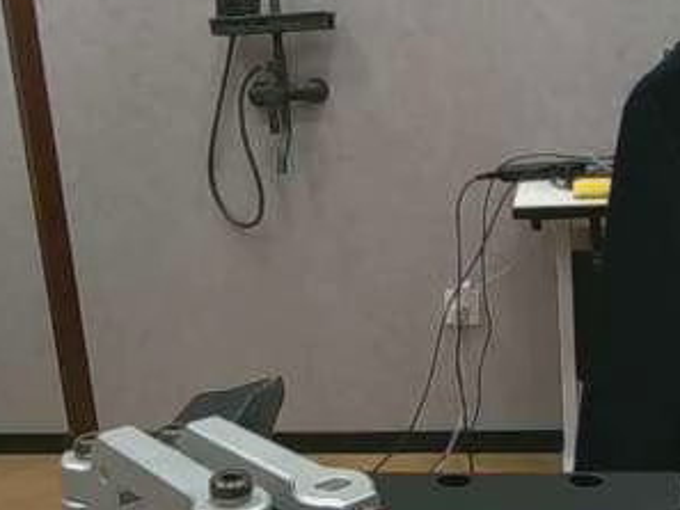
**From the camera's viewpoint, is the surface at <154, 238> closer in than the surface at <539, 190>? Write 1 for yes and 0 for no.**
0

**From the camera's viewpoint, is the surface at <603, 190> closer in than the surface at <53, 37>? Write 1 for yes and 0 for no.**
1

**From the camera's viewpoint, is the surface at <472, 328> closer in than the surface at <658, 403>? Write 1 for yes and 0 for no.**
0

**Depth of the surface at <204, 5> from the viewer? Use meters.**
2.18 meters

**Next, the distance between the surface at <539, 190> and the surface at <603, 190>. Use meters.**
0.15 meters

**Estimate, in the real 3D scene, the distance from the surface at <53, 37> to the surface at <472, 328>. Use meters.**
1.25 meters

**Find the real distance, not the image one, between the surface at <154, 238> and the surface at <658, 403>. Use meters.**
1.57 meters

